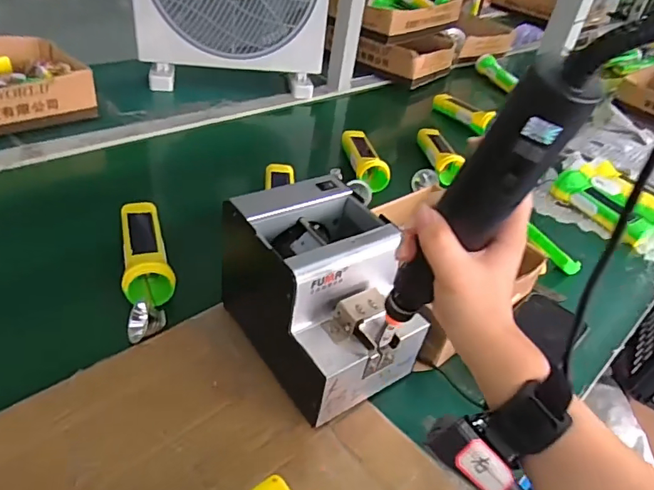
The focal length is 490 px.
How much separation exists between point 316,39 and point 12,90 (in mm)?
556

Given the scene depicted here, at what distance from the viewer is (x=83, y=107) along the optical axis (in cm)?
82.4

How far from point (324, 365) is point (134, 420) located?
17.7 centimetres

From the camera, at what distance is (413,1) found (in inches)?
51.99

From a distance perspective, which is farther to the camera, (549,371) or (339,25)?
(339,25)

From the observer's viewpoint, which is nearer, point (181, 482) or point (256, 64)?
point (181, 482)

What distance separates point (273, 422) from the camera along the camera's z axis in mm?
445

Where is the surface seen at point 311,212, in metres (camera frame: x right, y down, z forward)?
(-0.015, -0.032, 0.482)

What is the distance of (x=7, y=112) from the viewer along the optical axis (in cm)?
75.1

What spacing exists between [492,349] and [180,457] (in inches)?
10.75

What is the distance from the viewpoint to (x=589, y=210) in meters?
0.785

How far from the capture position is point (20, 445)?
1.304 ft

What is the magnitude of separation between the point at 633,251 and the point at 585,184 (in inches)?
5.35

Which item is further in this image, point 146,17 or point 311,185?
point 146,17

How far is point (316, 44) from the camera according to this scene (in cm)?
102.2

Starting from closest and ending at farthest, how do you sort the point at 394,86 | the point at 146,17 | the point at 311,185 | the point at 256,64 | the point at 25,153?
the point at 311,185, the point at 25,153, the point at 146,17, the point at 256,64, the point at 394,86

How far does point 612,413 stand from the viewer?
110.1cm

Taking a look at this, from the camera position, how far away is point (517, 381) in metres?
0.316

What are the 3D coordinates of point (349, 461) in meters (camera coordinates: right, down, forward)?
(0.020, 0.189, 0.425)

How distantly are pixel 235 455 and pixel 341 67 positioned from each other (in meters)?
0.876

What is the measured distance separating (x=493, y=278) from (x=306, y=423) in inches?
9.16

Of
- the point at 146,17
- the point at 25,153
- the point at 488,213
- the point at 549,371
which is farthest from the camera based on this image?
the point at 146,17

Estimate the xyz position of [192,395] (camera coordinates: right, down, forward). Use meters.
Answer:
(-0.125, 0.141, 0.460)
